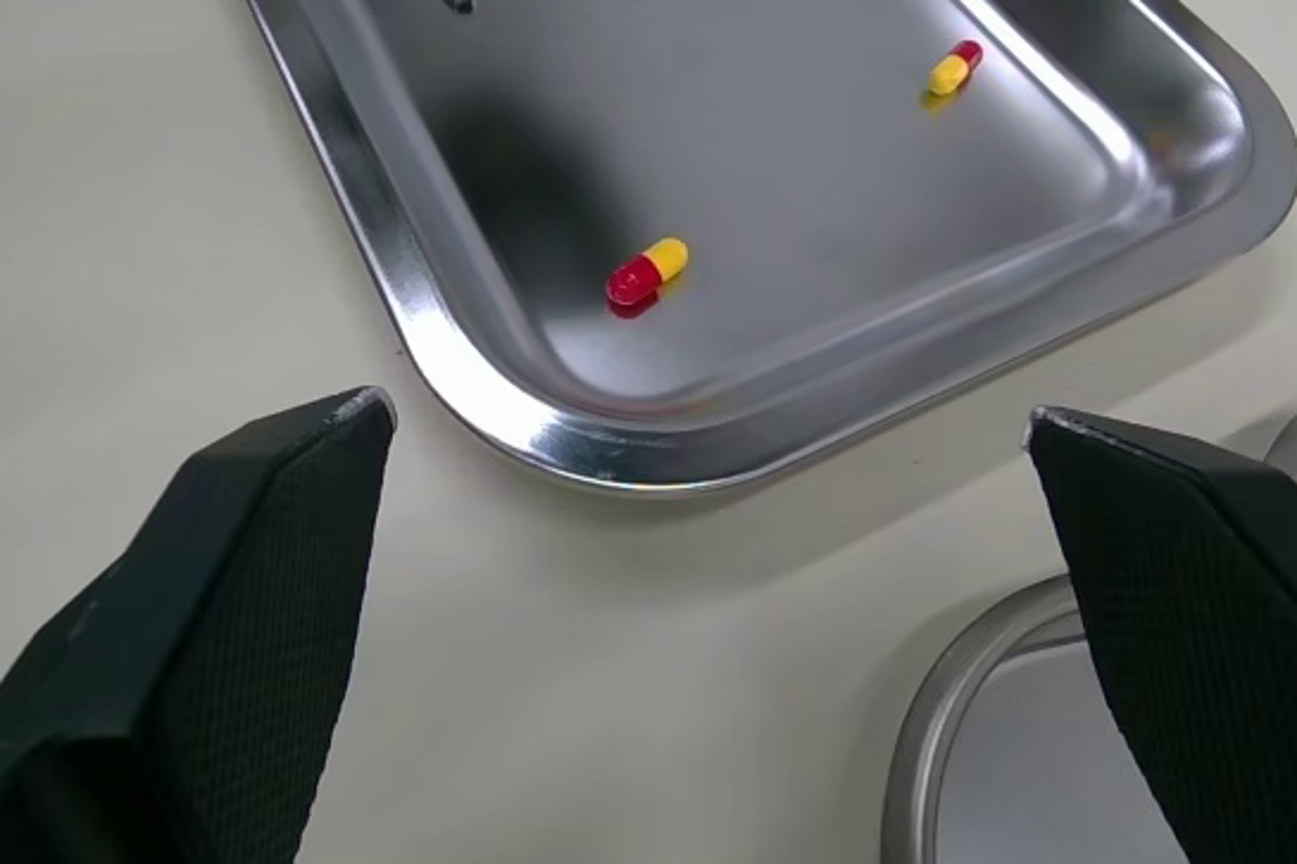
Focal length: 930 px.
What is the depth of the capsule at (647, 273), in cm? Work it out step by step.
Actual span: about 2.0 cm
Edge pixels: (608, 299), (686, 248)
Span in the image = sqrt((686 - 608)^2 + (299 - 248)^2) = 93 px
Distance from the camera = focal length * actual span / span in the image = 930 * 2.0 / 93 = 20.0 cm
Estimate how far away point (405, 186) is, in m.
0.198
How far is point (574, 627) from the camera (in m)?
0.160
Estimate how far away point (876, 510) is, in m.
0.176
